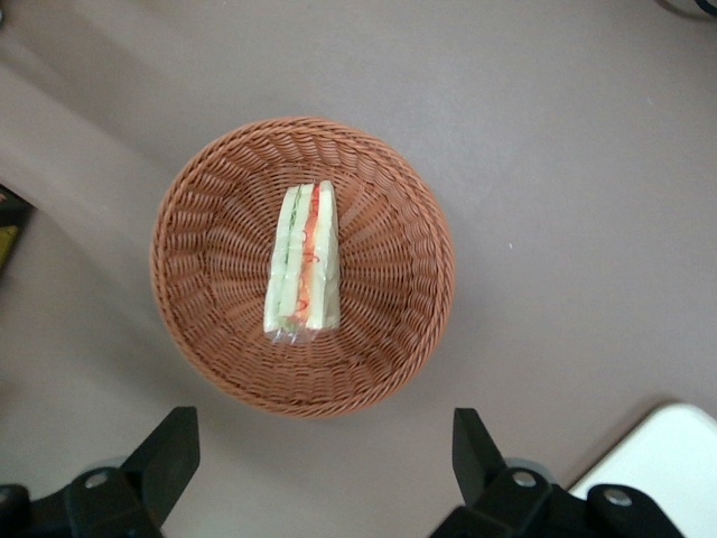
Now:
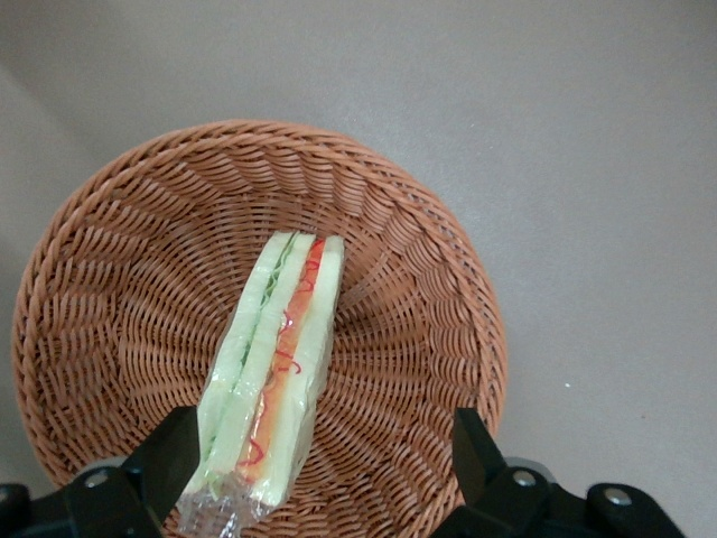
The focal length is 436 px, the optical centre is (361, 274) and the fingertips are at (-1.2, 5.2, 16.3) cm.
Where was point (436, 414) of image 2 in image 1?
[420, 281]
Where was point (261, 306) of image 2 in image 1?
[290, 231]
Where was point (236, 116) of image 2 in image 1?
[246, 119]
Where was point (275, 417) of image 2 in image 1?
[310, 285]
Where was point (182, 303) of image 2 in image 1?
[243, 248]
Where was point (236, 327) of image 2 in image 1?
[278, 245]
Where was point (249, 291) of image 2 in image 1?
[281, 225]
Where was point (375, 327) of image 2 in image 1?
[367, 234]
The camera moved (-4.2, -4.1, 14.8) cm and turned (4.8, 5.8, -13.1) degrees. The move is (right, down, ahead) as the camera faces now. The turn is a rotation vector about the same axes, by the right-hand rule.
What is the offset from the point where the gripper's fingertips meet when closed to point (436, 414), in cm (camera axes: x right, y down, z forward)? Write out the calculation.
Same point in image 1: (420, 281)
Lens distortion: small
Corrected for the turn = (420, 281) rotated by (-4.8, -5.8, 13.1) degrees = (369, 325)
Shift in y = 325 - 414 = -89 px
Pixels from centre = 325 - 274 = 51 px
Depth = (focal length * move down - pixels from centre * move ahead) / shift = (436 * (-4.1) - 51 * 14.8) / (-89) = (-1787.6 - 754.8) / (-89) = -2542.4 / (-89) = 28.6 cm
Right of the camera = (x - centre x) * depth / focal length = (436 - 361) * 28.6 / 436 = 4.9 cm
Down from the camera = (y - centre y) * depth / focal length = (414 - 274) * 28.6 / 436 = 9.2 cm
Offset = (right, down, depth) - fingertips = (4.9, 9.2, 28.6) - (-1.2, 5.2, 16.3) = (6.1, 4.0, 12.3) cm
Is that point where the fingertips would close? no
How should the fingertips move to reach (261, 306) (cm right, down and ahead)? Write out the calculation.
Same point in image 1: (290, 231)
Lens distortion: small
Corrected for the turn = (290, 231) rotated by (-4.8, -5.8, 13.1) degrees = (252, 247)
Shift in y = 247 - 306 = -59 px
Pixels from centre = 247 - 274 = -27 px
Depth = (focal length * move down - pixels from centre * move ahead) / shift = (436 * (-4.1) - (-27) * 14.8) / (-59) = (-1787.6 - (-399.6)) / (-59) = -1388 / (-59) = 23.5 cm
Right of the camera = (x - centre x) * depth / focal length = (261 - 361) * 23.5 / 436 = -5.4 cm
Down from the camera = (y - centre y) * depth / focal length = (306 - 274) * 23.5 / 436 = 1.7 cm
Offset = (right, down, depth) - fingertips = (-5.4, 1.7, 23.5) - (-1.2, 5.2, 16.3) = (-4.2, -3.5, 7.2) cm
Is that point where the fingertips would close? no
